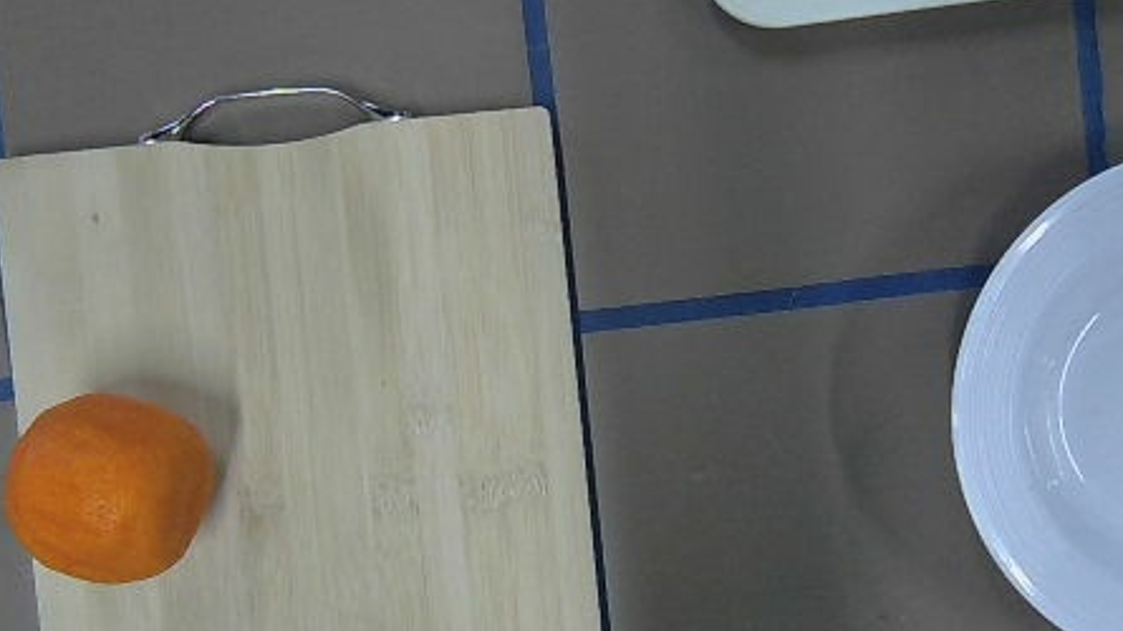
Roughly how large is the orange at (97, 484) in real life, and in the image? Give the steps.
Physical size ≈ 7.5 cm
Edge pixels: (14, 457), (203, 520)
Size in the image = √((203 − 14)² + (520 − 457)²) = 199 px
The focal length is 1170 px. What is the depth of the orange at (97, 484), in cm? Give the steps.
Depth = focal length × physical size / size in the image = 1170 × 7.5 / 199 = 44.1 cm
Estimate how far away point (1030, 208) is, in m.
0.516
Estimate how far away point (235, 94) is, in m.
0.511
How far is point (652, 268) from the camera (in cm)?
51.5
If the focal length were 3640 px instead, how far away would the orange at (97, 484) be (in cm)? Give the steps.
Depth = focal length × physical size / size in the image = 3640 × 7.5 / 199 = 137.2 cm
